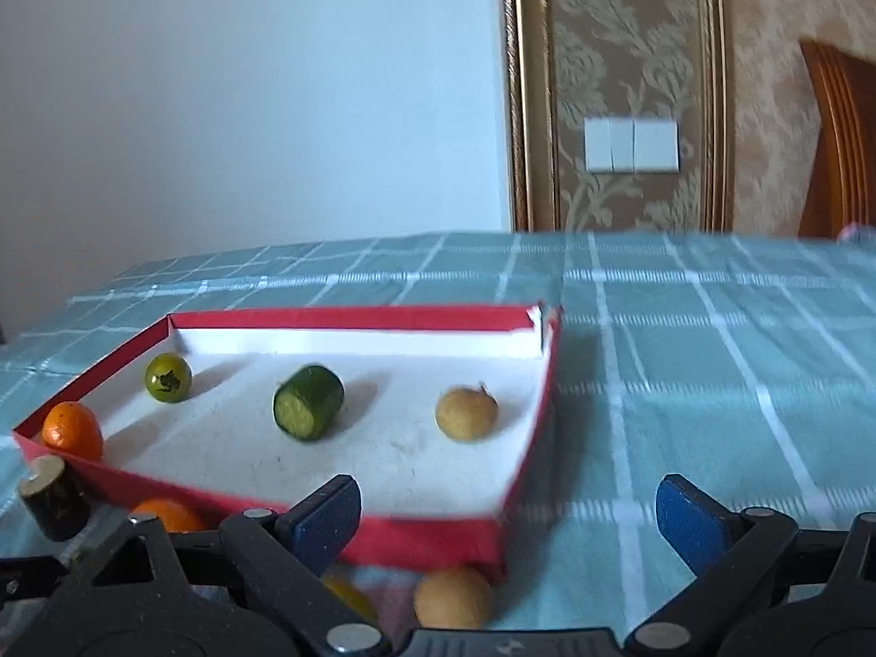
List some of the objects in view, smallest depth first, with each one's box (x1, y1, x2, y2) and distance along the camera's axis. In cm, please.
- brown round fruit: [414, 567, 493, 630], 15.3 cm
- orange fruit: [131, 497, 210, 532], 15.9 cm
- orange fruit: [42, 402, 103, 461], 21.3 cm
- red and white box: [14, 305, 561, 575], 22.2 cm
- brown round fruit: [435, 385, 498, 442], 24.9 cm
- green cucumber piece: [273, 365, 345, 441], 25.4 cm
- green round fruit: [145, 353, 193, 403], 28.7 cm
- white light switch: [609, 117, 634, 172], 80.6 cm
- white light switch: [584, 117, 612, 172], 81.9 cm
- white light switch: [633, 117, 679, 172], 82.3 cm

